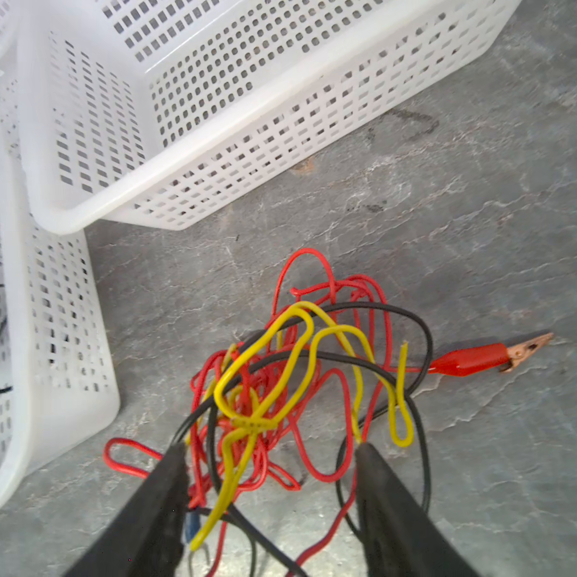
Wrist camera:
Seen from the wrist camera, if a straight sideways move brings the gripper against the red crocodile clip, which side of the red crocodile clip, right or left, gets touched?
left
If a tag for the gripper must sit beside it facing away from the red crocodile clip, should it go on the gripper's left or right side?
left
